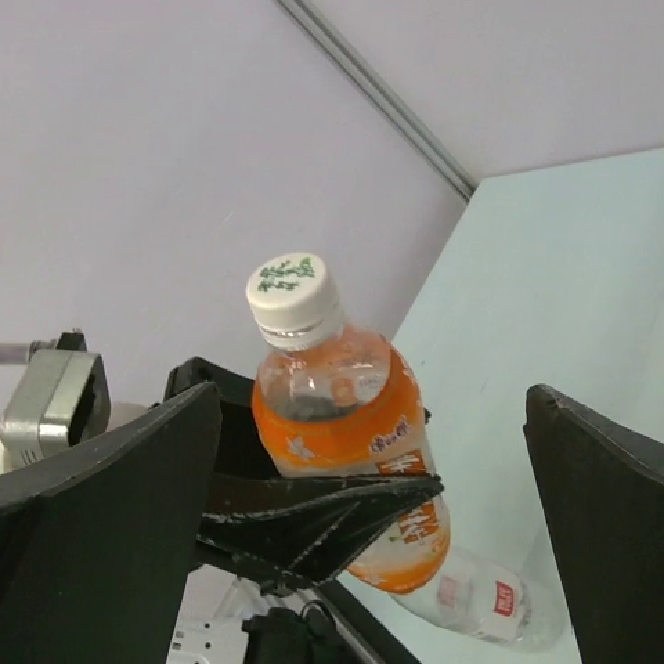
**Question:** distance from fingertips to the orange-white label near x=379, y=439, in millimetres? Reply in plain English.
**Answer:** approx 73mm

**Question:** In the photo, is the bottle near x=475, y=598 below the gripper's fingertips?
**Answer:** Yes.

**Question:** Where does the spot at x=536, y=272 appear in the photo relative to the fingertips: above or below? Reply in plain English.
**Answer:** The spot at x=536, y=272 appears above the fingertips in the photo.

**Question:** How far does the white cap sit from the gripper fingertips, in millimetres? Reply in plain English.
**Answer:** Estimated at 55mm.

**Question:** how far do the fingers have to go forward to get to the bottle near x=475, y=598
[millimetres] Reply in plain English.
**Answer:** The bottle near x=475, y=598 is 24mm ahead.

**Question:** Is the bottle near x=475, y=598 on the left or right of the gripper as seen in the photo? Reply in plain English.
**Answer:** My answer: right.

